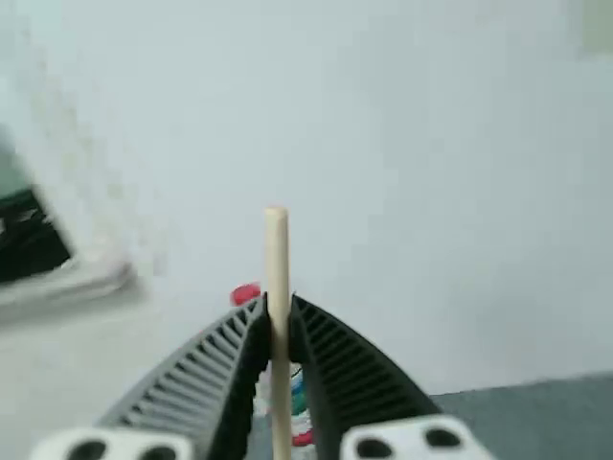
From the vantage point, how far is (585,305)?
1.538 ft

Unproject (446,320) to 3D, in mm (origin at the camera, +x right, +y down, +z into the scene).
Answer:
(162, 103, 498)

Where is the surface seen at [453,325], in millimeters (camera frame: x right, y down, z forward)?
(170, 109, 499)

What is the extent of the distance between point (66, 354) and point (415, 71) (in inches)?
22.92

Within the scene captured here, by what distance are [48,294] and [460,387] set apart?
0.521 m

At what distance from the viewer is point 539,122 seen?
1.375 feet

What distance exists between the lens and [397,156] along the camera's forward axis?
17.64 inches

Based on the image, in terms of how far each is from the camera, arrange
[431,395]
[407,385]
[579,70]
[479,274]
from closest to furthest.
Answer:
[407,385], [579,70], [479,274], [431,395]

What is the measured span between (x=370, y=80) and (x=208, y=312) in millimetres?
335

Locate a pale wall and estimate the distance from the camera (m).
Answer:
(431, 143), 0.440 m

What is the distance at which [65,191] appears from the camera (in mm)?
522

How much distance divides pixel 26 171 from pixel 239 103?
28.3cm

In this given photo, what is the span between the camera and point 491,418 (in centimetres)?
48.0

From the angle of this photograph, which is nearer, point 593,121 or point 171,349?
point 593,121

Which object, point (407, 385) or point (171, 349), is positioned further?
point (171, 349)

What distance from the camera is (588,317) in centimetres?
47.3

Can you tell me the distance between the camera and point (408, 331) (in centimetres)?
51.0

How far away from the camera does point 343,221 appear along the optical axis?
1.567ft
